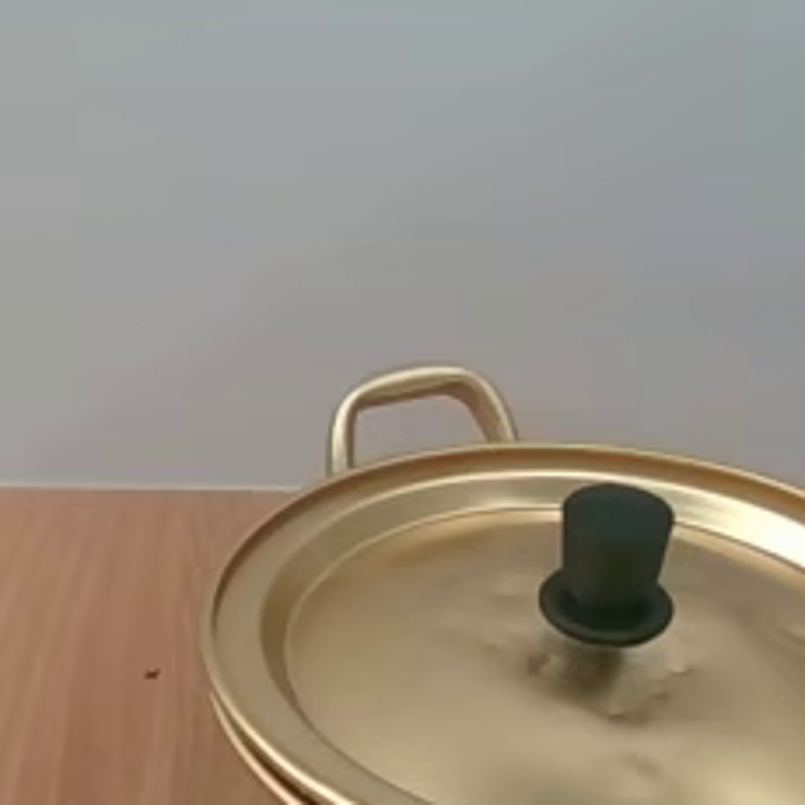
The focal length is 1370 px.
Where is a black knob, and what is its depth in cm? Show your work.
Location: (603, 565)
Edge pixels: (603, 646), (610, 485)
Apparent size = √((610 − 603)² + (646 − 485)²) = 161 px
Real size ≈ 3.3 cm
Depth = focal length × real size ÷ apparent size = 1370 × 3.3 ÷ 161 = 28.1 cm
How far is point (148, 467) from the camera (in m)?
0.491
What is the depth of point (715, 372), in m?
0.472
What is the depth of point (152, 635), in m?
0.414
